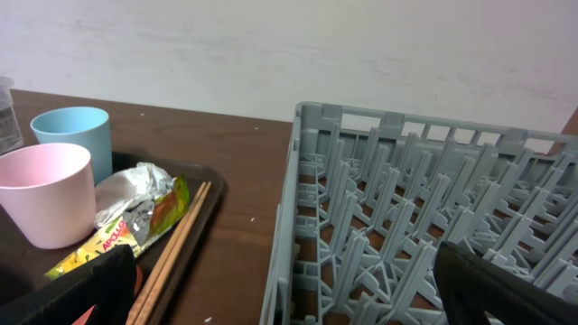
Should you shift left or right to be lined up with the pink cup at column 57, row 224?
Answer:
Should be left.
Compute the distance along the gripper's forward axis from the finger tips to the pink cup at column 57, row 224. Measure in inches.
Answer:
Estimated 5.4 inches.
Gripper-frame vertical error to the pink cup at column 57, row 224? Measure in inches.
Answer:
Shift 3.4 inches down.
